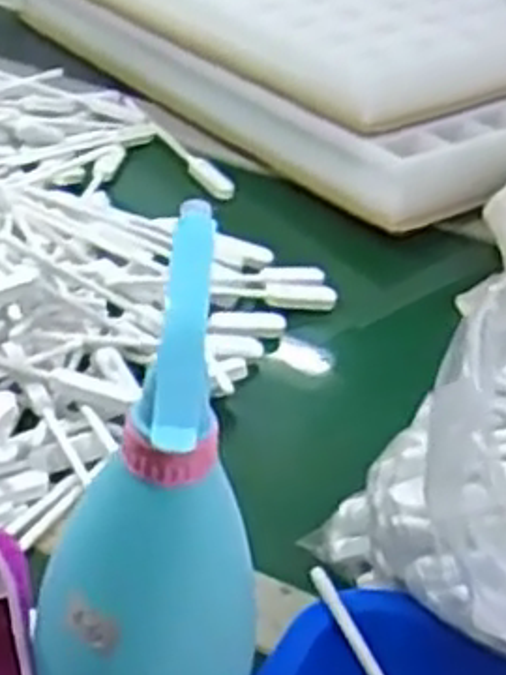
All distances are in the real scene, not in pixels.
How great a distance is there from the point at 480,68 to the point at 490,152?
8.1 cm

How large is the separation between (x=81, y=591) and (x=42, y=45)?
67.7 centimetres

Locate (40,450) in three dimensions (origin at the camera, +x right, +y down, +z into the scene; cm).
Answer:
(-10.2, 5.4, 54.8)

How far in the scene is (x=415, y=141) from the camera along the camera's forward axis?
770mm

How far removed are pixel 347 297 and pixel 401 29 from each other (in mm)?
235

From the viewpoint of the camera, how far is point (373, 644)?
0.460 m

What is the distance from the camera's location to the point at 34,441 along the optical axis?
54.8cm

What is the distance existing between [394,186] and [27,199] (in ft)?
0.799

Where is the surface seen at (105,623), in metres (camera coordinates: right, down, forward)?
(-0.050, 0.097, 0.394)

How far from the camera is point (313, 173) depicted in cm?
79.8

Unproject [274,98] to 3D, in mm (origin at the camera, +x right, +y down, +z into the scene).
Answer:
(14, -164, 796)

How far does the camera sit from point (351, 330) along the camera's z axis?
69.8cm

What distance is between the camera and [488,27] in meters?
0.866

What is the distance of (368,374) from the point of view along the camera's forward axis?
0.689 meters

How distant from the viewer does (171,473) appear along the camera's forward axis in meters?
0.376

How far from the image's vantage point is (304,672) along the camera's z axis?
444mm
